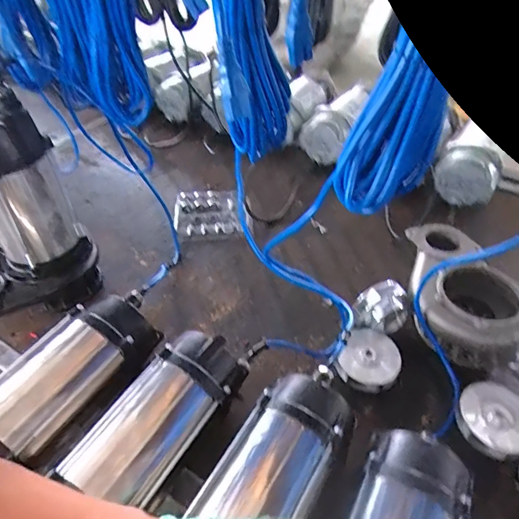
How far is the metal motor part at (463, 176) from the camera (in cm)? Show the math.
Endpoints: (432, 176), (501, 176)
Actual span ~ 15.1 cm
Span in the image = 501 - 432 = 69 px
Focal length ~ 420 px
Distance = focal length * actual span / span in the image = 420 * 15.1 / 69 = 91.9 cm
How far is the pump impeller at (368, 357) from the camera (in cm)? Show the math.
Endpoints: (386, 334), (356, 390)
Actual span ~ 9.6 cm
Span in the image = sqrt((386 - 356)**2 + (390 - 334)**2) = 64 px
Distance = focal length * actual span / span in the image = 420 * 9.6 / 64 = 63.0 cm
